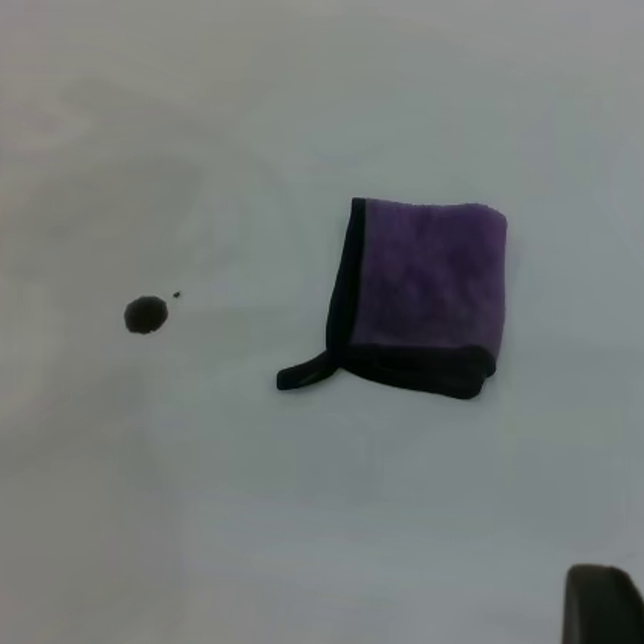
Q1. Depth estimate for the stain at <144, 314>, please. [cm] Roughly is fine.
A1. 57 centimetres.

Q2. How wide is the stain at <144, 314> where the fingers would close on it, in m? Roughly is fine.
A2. 0.03 metres.

